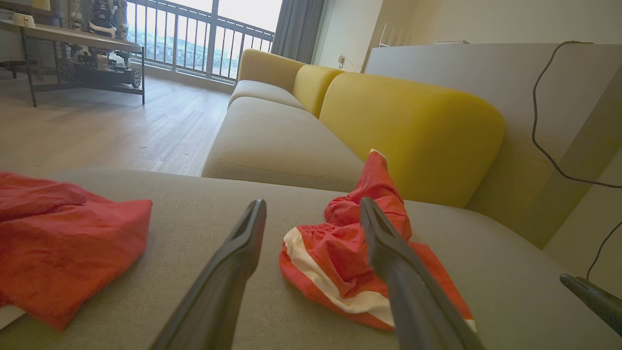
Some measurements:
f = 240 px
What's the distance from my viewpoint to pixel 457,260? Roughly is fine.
About 41 cm from the camera.

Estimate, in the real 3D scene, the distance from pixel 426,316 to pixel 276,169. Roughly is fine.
It's about 66 cm.

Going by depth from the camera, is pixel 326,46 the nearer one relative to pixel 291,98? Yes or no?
no

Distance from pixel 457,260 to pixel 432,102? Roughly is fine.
Roughly 54 cm in a straight line.

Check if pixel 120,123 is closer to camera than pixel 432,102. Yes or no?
no

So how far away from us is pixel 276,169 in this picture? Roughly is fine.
Looks like 70 cm.

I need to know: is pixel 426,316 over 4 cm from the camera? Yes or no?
yes

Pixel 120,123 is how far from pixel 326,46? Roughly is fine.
I'd say 235 cm.

